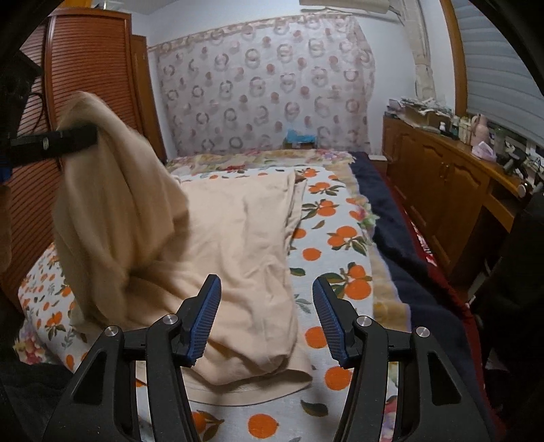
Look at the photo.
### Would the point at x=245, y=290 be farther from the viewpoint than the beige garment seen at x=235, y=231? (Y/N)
N

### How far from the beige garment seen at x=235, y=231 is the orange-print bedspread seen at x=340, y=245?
5.0 inches

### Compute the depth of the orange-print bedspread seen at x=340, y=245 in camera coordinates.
9.1 inches

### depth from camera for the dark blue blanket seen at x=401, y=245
21.9 inches

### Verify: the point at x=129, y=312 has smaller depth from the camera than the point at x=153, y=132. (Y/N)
Y

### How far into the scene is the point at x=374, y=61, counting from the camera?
53.8 inches

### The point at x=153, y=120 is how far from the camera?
73.3 inches

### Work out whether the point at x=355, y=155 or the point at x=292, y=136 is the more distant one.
the point at x=292, y=136

